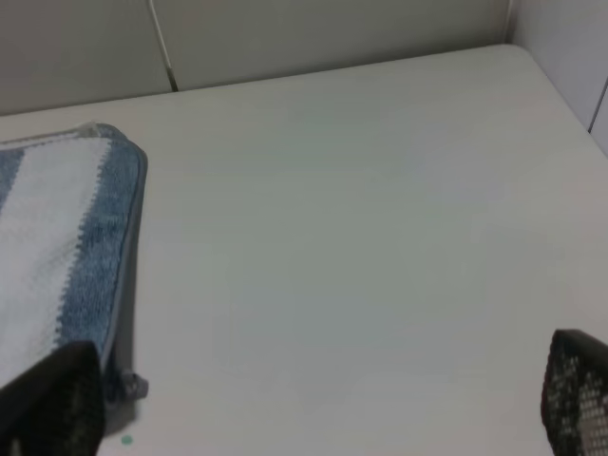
What's the length of the vector from the point at (x=260, y=262) to the side wall at pixel (x=560, y=85), in cm? Roughly is fine. Format: JSON
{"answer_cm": 38}

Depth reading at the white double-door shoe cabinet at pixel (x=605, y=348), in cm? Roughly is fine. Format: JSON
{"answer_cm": null}

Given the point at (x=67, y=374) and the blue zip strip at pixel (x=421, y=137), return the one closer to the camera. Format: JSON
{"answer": null}

